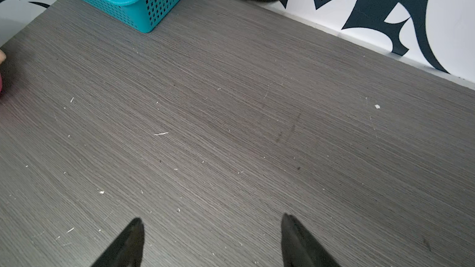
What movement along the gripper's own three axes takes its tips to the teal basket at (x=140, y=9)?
Left: 129 millimetres, up: 67 millimetres, forward: 341 millimetres.
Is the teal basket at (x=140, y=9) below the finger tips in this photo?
No.
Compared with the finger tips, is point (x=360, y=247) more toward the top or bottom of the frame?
Bottom.
